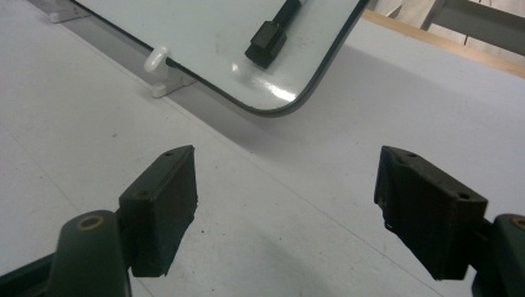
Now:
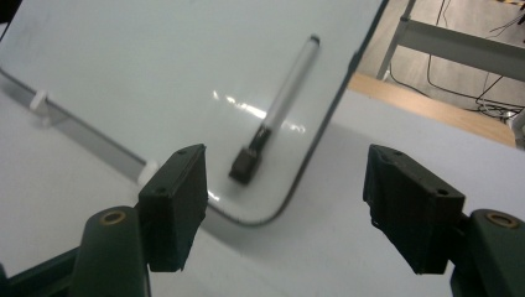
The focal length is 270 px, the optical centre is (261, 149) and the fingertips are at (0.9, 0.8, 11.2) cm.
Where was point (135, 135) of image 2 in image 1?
[145, 22]
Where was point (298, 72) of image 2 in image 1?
out of view
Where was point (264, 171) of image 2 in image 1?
[287, 54]
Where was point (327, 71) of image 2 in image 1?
out of view
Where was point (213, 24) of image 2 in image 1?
out of view
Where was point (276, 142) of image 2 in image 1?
[305, 22]
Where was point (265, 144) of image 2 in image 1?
[292, 20]
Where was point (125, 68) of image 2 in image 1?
out of view
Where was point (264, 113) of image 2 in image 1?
out of view
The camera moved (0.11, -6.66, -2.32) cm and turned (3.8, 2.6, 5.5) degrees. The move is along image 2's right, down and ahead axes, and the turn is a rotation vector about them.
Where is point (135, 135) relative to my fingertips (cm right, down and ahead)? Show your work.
Match in image 1: (145, 22)
Lens distortion: small
Without the rotation = (145, 22) rotated by (-3.8, -2.6, -5.5) degrees = (123, 53)
Shift in y = 53 - 135 = -82 px
Pixels from centre = 53 - 149 = -96 px
Depth = (focal length · move down - pixels from centre · move ahead) / shift = (270 · (-6.66) - (-96) · (-2.32)) / (-82) = (-1798.2 - 222.72) / (-82) = -2020.92 / (-82) = 24.6 cm
Right of the camera = (x - centre x) · depth / focal length = (135 - 261) · 24.6 / 270 = -11.5 cm
Down from the camera = (y - centre y) · depth / focal length = (135 - 149) · 24.6 / 270 = -1.3 cm
Offset = (right, down, depth) - fingertips = (-11.5, -1.3, 24.6) - (0.9, 0.8, 11.2) = (-12.4, -2.1, 13.4) cm
Between the fingers? no
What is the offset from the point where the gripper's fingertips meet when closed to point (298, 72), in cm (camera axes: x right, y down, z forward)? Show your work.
Match in image 1: out of view, so can't triangulate
Depth by eye ≈ 20.0 cm
Right of the camera = (x - centre x) · depth / focal length = (298 - 261) · 20.0 / 270 = 2.7 cm
Down from the camera = (y - centre y) · depth / focal length = (72 - 149) · 20.0 / 270 = -5.7 cm
Offset = (right, down, depth) - fingertips = (2.7, -5.7, 20.0) - (0.9, 0.8, 11.2) = (1.8, -6.5, 8.8) cm
Between the fingers? no
